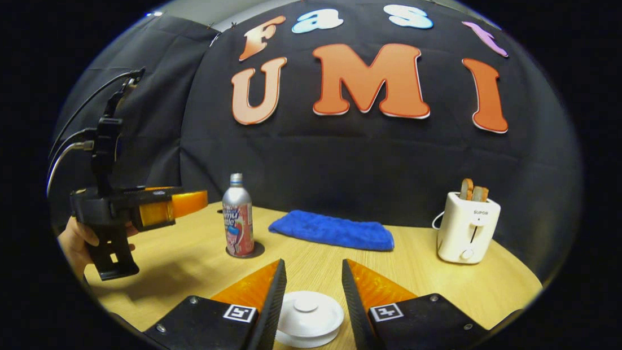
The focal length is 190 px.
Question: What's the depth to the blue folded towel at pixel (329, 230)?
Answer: approximately 50.1 cm

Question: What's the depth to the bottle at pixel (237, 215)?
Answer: approximately 33.8 cm

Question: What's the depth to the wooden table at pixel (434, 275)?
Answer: approximately 25.4 cm

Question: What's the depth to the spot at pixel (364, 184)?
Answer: approximately 56.6 cm

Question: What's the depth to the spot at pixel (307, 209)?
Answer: approximately 66.0 cm

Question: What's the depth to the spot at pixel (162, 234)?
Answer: approximately 40.6 cm

